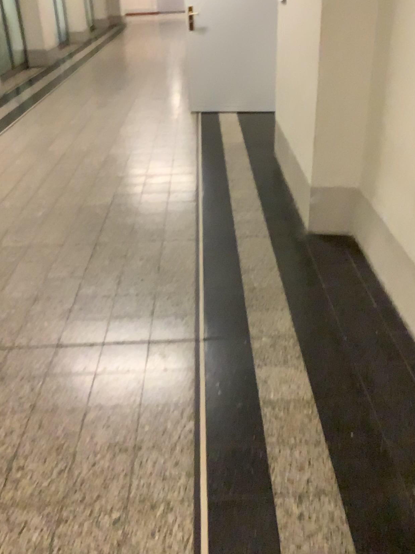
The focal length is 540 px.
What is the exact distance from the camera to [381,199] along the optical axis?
2636 millimetres

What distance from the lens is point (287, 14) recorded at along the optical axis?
3.49m

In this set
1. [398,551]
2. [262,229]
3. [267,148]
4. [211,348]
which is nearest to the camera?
[398,551]

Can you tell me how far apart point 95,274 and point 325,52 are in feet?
5.45

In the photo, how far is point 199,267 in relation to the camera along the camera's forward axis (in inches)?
115

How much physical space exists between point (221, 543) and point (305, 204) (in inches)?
86.2

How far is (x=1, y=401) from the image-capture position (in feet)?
6.81

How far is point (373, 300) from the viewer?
259 cm

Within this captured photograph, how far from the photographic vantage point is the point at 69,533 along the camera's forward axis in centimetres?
158

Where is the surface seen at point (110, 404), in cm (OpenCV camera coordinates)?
(-36, 48, 204)

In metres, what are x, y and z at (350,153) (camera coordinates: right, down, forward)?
(0.79, -0.68, 2.95)

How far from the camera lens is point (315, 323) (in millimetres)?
2440

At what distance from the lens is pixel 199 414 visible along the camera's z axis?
1.97 metres

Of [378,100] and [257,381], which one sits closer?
[257,381]

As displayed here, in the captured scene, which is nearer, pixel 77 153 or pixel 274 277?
pixel 274 277

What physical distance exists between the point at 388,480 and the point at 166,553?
71cm

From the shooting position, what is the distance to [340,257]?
2983 millimetres

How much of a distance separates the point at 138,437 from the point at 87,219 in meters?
2.02

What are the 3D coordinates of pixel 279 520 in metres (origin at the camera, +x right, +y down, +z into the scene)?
(0.21, 0.71, 1.59)

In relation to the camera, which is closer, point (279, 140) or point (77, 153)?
point (279, 140)

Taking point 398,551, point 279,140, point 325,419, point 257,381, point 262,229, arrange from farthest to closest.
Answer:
point 279,140
point 262,229
point 257,381
point 325,419
point 398,551

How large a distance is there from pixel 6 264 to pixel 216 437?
1784 millimetres

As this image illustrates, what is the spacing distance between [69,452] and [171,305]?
0.94 metres
